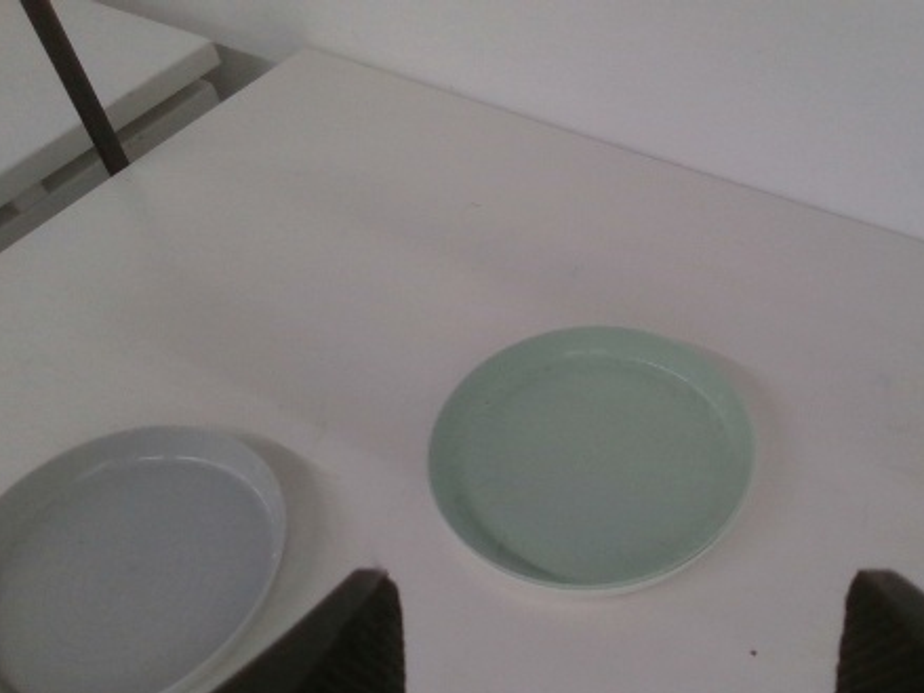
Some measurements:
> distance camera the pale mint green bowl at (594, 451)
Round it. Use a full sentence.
The distance from the camera to the pale mint green bowl at (594, 451) is 55 centimetres.
